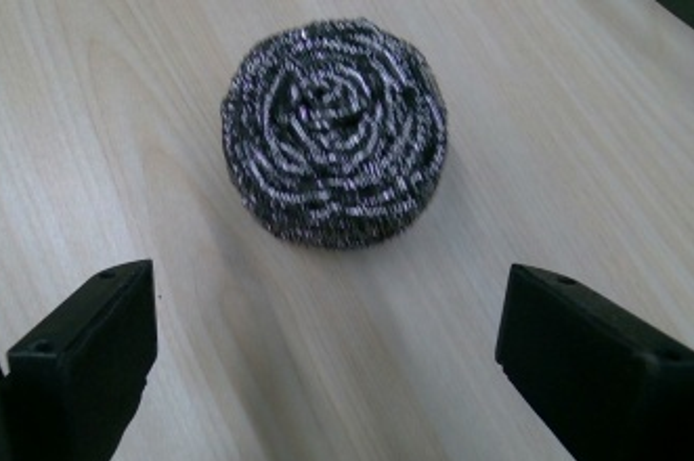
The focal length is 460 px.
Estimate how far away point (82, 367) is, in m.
0.065
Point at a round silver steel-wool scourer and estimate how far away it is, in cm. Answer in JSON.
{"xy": [334, 110], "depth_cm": 10.7}
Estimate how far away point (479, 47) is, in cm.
15.0
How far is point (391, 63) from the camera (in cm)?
11.1
